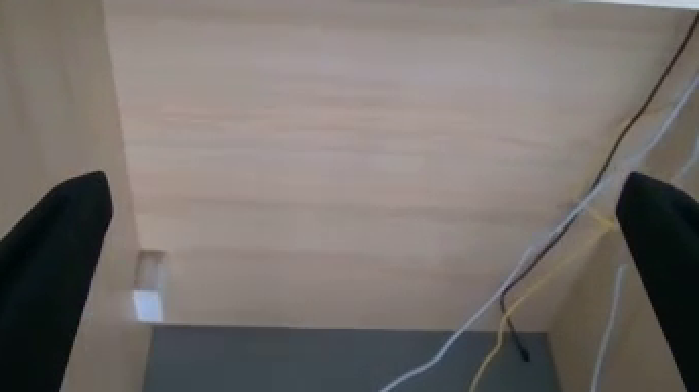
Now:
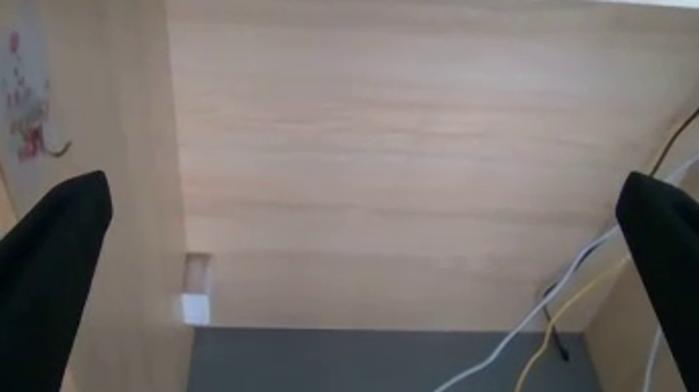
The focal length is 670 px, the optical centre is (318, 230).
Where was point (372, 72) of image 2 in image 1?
[312, 68]
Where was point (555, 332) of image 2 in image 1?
[514, 331]
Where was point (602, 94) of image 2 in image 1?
[546, 91]
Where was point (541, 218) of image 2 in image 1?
[494, 216]
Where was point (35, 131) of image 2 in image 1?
out of view
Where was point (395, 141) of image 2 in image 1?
[340, 138]
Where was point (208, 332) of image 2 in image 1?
[162, 329]
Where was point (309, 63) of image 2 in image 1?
[247, 59]
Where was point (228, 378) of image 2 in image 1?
[183, 375]
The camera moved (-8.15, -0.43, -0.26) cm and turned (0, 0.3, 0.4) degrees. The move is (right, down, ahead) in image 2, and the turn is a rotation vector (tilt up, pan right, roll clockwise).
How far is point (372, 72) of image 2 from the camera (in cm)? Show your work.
Same point in image 1: (312, 68)
Lens distortion: small
With the camera's turn undone = (312, 68) rotated by (0, -0.3, -0.4) degrees = (307, 68)
Parallax in x = 307 − 372 = -65 px
Pixels from centre = 307 − 318 = -11 px
Depth = (focal length × move right − pixels from centre × move ahead) / parallax = (670 × (-8.15) − (-11) × (-0.26)) / (-65) = (-5460.5 − 2.86) / (-65) = -5463.36 / (-65) = 84.1 cm
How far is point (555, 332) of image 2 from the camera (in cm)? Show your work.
Same point in image 1: (514, 331)
Lens distortion: small
With the camera's turn undone = (514, 331) rotated by (0, -0.3, -0.4) degrees = (511, 329)
Parallax in x = 511 − 555 = -44 px
Pixels from centre = 511 − 318 = 193 px
Depth = (focal length × move right − pixels from centre × move ahead) / parallax = (670 × (-8.15) − 193 × (-0.26)) / (-44) = (-5460.5 − (-50.18)) / (-44) = -5410.32 / (-44) = 123.0 cm
